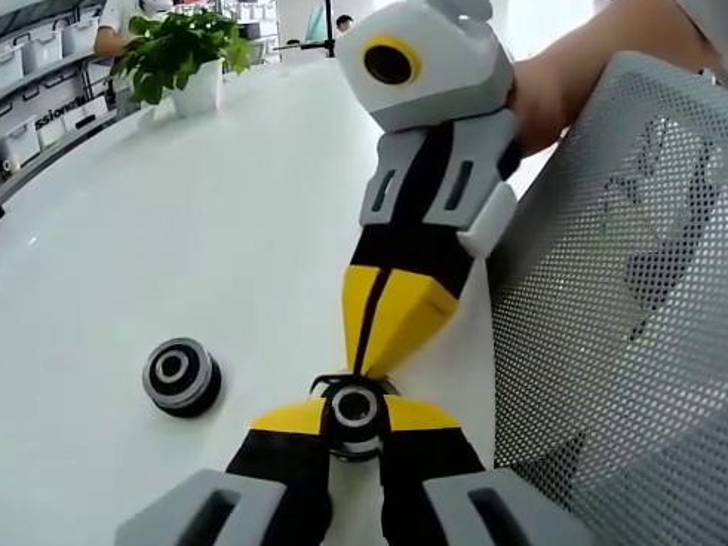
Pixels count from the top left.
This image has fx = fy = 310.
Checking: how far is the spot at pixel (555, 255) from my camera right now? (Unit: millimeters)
Depth: 178 mm.
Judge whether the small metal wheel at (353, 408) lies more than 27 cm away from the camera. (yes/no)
No
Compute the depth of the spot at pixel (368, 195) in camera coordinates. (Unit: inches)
Roughly 6.4 in from the viewpoint.
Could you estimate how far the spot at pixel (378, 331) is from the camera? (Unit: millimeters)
That's 123 mm.
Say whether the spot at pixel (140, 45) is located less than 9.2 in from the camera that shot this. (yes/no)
No
